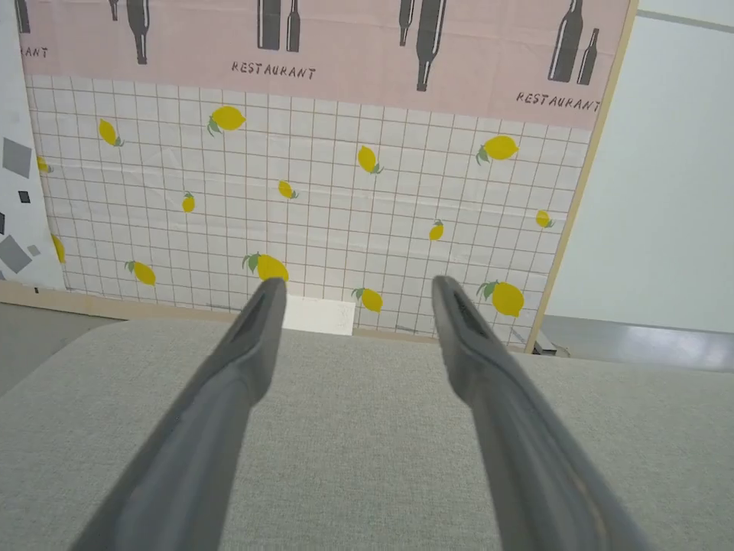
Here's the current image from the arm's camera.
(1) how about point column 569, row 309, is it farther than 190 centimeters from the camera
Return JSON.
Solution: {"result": false}
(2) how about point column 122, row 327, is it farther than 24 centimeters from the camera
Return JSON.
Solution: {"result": true}
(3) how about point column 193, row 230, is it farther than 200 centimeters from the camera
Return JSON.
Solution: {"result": false}
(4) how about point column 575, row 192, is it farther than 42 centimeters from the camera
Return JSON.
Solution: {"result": true}
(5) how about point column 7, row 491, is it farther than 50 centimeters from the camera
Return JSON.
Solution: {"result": false}
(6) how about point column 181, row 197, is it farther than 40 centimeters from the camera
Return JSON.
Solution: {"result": true}
